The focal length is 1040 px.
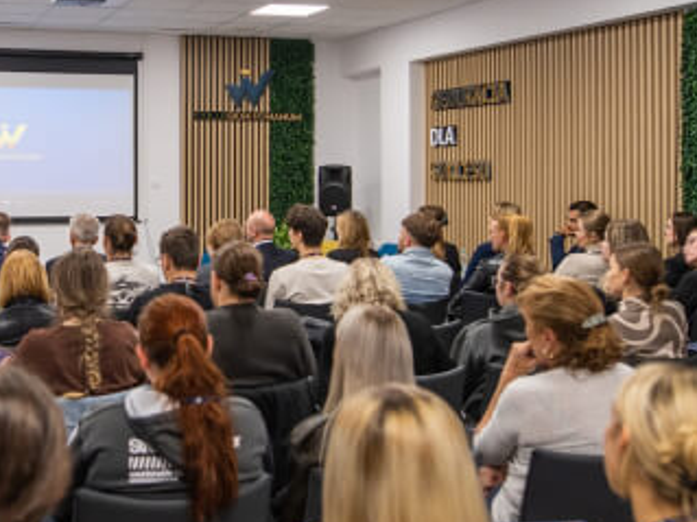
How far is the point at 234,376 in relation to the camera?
3806 millimetres

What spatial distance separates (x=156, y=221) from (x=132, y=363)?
875 cm

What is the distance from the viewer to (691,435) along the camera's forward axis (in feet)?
6.15

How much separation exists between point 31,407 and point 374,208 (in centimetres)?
1175

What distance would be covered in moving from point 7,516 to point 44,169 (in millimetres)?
10639

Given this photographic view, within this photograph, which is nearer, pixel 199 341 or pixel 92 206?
pixel 199 341

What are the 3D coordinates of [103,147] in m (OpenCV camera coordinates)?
(-2.81, -1.31, 11.63)

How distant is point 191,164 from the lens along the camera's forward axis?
1215cm

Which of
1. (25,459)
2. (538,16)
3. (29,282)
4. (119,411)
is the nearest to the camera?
(25,459)

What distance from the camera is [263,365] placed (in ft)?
12.6

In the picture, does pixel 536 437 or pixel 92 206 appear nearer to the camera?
pixel 536 437

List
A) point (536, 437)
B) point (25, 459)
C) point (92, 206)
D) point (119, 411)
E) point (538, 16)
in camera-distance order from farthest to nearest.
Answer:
point (92, 206) → point (538, 16) → point (536, 437) → point (119, 411) → point (25, 459)

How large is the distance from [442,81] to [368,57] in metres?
1.29

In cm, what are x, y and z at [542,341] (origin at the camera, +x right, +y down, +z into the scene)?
(55, 23, 318)

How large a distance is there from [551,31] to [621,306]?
17.7 feet

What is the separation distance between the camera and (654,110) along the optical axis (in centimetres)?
877

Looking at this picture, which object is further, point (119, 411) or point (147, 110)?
point (147, 110)

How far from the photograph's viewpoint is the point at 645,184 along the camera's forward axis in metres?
8.91

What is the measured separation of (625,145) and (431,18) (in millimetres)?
2859

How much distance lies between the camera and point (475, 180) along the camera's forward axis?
11015 mm

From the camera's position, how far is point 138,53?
38.4 ft

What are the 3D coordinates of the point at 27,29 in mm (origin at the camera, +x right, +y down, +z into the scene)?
(-3523, -2562, 10974)

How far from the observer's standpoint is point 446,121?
11.4 meters
